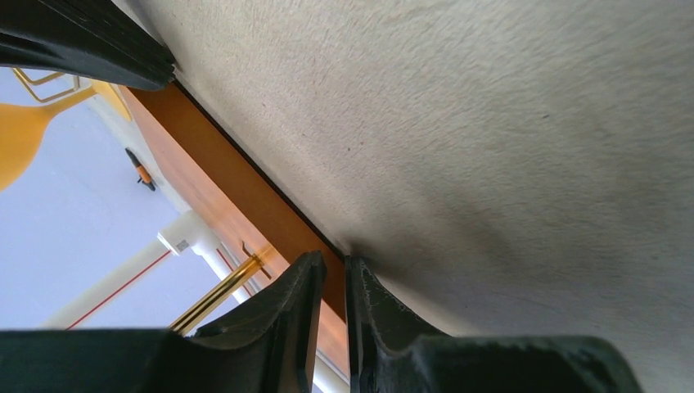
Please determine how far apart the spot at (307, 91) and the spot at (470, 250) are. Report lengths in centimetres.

5.9 cm.

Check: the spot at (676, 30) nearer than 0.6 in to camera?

No.

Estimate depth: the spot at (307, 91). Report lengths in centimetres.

9.3 cm.

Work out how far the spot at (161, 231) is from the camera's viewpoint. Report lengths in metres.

0.328 m.

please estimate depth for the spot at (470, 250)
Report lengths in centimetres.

8.8 cm.

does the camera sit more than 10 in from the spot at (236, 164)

No.

